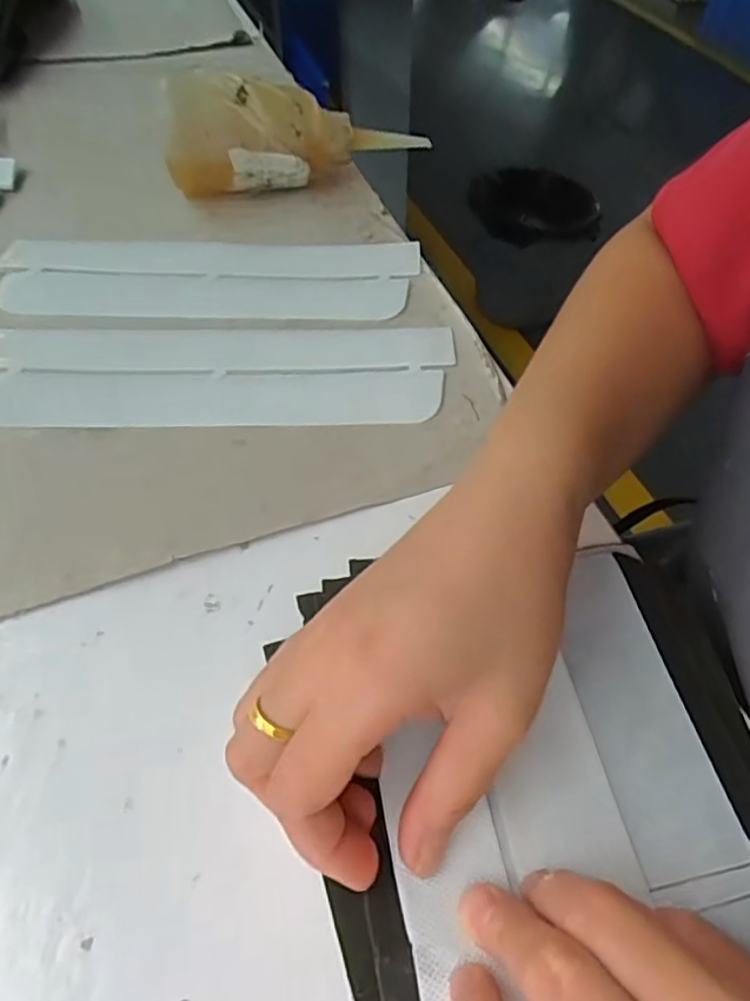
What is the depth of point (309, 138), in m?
0.411
